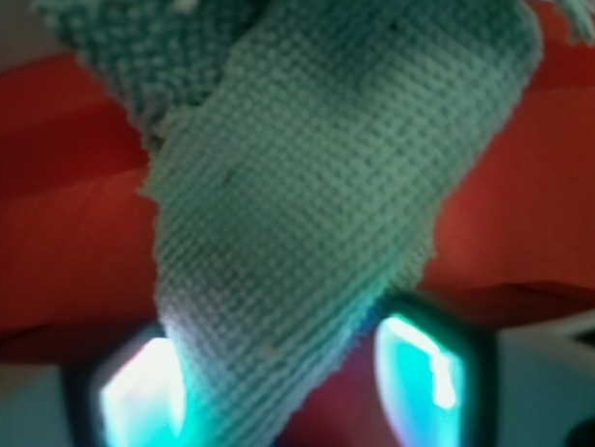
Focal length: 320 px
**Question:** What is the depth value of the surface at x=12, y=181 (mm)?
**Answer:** 64 millimetres

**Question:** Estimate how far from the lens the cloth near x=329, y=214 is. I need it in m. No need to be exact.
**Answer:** 0.06 metres

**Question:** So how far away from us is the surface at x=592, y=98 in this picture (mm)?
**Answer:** 96 millimetres

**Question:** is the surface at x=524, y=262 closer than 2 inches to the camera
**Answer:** no

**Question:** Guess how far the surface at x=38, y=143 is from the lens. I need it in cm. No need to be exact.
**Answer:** 6 centimetres

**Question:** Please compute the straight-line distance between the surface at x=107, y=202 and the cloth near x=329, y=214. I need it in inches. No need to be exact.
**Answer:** 2 inches

